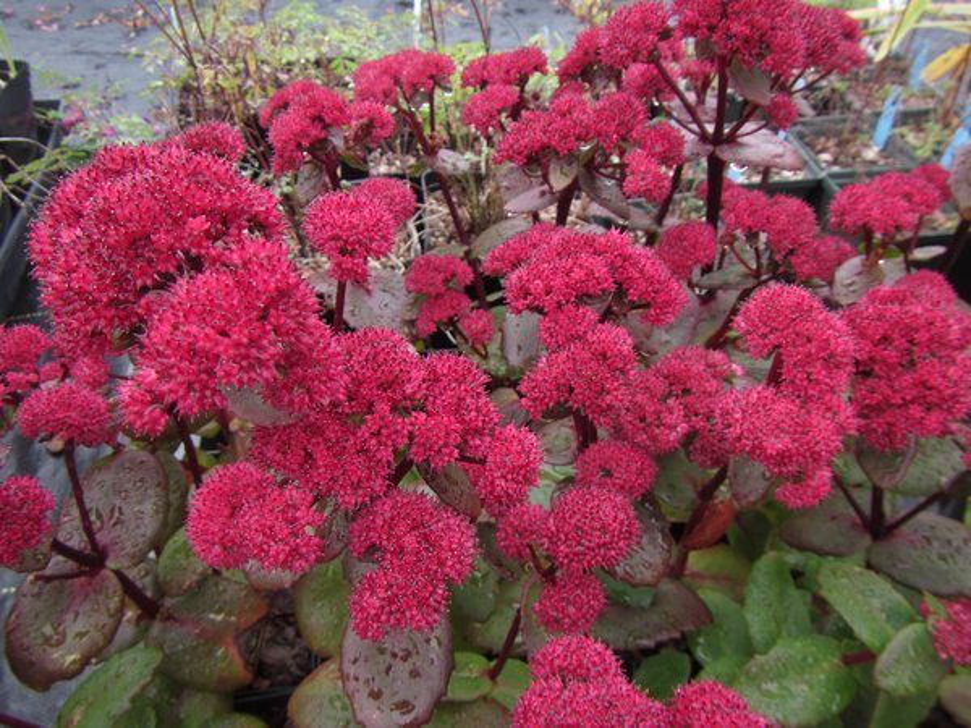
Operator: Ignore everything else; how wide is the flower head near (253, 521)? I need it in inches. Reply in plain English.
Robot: Close to 1.8 inches.
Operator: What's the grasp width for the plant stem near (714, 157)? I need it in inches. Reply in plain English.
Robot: roughly 0.3 inches
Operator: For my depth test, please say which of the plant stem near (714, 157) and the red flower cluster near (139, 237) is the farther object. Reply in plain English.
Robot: The more distant is the plant stem.
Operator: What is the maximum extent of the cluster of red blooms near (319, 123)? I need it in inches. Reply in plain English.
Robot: It's 2.5 inches long.
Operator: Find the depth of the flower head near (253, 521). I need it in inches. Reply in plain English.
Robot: That's 12.6 inches.
